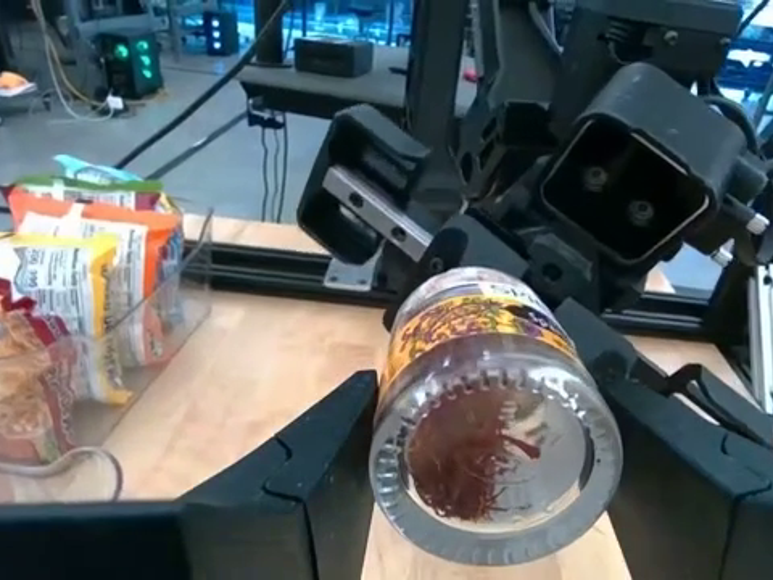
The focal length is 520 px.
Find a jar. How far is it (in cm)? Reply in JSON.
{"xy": [495, 466], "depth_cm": 8.3}
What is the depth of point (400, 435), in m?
0.08
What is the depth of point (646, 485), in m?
0.08
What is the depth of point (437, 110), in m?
0.46
